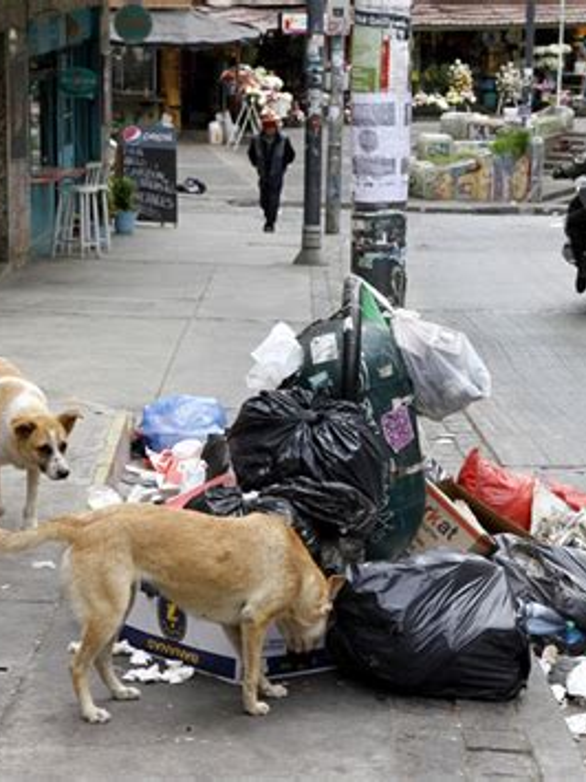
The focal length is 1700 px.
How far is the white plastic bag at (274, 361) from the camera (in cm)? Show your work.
Edges: (295, 331), (248, 388)
Actual span ≈ 30.3 cm
Span in the image = √((295 − 248)² + (388 − 331)²) = 74 px
Depth = focal length × actual span / span in the image = 1700 × 30.3 / 74 = 696.1 cm
